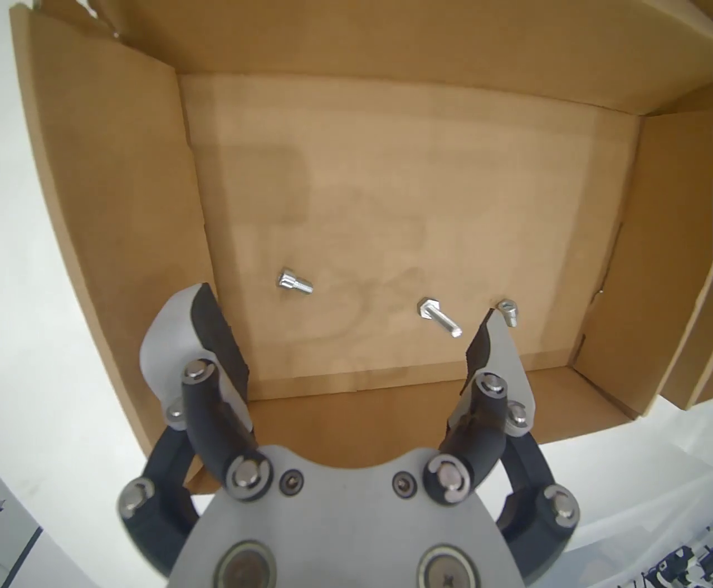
> Compute the depth of the point at (66,242) in camera coordinates. (Unit: mm)
83 mm
> Taking depth into account, what's the distance between the point at (289,472) and the point at (301,254)? (Unit: mm)
123 mm
> Given the point at (162,290) and the point at (289,472), return the one closer to the camera.
the point at (289,472)
